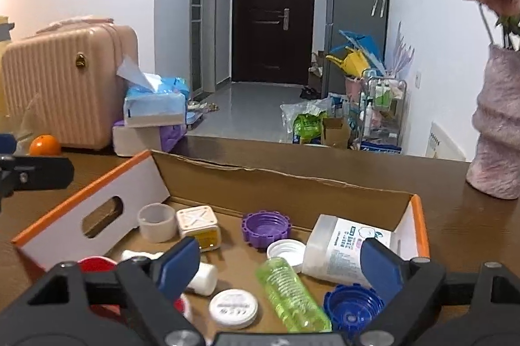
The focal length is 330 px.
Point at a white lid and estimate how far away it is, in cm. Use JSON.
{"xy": [234, 308], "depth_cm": 25.5}
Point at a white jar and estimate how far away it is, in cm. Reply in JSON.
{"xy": [347, 249], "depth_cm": 28.4}
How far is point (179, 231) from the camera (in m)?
0.359
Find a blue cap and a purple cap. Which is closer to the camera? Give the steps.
Blue cap: at (351, 306), depth ≈ 26.2 cm
Purple cap: at (266, 229), depth ≈ 35.4 cm
Comparison: 26.2 < 35.4
Closer: blue cap
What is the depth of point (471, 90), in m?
1.027
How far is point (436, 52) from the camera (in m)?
1.418
